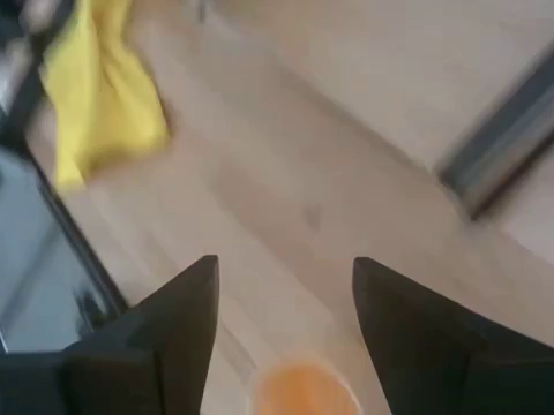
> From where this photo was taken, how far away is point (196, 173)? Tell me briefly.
Around 17.3 inches.
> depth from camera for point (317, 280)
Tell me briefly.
Around 13.8 inches.
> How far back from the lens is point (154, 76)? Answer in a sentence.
Its depth is about 19.6 inches.
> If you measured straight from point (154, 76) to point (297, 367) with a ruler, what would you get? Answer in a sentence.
I get 16.2 inches.
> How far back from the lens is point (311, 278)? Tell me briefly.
Approximately 13.9 inches.
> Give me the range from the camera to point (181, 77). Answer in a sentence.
It's about 18.6 inches away.
